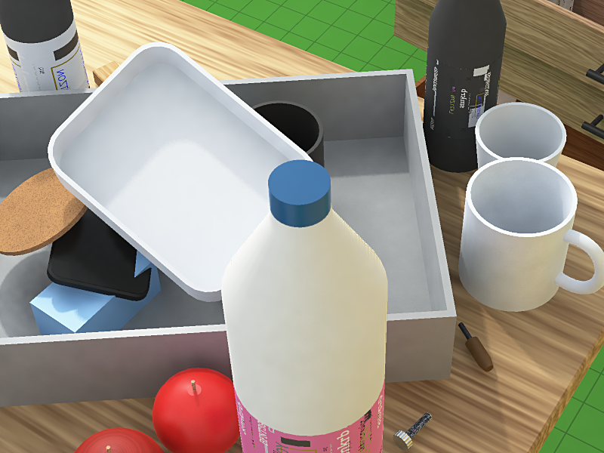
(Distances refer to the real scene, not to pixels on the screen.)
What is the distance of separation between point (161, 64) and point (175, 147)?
68mm

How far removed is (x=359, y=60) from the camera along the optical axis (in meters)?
2.139

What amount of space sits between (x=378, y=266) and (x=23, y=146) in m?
0.491

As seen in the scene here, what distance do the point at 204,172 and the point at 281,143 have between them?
62 millimetres

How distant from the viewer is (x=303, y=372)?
58.8 cm

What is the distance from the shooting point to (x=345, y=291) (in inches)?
22.50

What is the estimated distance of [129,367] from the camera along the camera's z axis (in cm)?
80.9

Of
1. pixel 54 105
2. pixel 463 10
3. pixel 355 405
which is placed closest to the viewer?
pixel 355 405

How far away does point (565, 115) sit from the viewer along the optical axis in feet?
5.470

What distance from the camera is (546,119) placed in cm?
91.7

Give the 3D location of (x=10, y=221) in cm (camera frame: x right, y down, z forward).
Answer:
(-22.5, -0.4, 88.4)

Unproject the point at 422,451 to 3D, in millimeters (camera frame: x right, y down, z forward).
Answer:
(84, 157, 801)

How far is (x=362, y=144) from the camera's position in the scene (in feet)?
3.292

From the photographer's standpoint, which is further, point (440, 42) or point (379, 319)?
point (440, 42)

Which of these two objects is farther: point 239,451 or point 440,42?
point 440,42

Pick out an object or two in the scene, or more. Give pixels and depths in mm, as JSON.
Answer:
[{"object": "plug", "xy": [477, 349], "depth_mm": 844}, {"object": "coaster", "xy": [37, 214], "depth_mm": 874}]

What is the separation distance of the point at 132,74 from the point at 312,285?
14.24 inches

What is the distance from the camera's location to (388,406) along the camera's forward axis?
32.54 inches
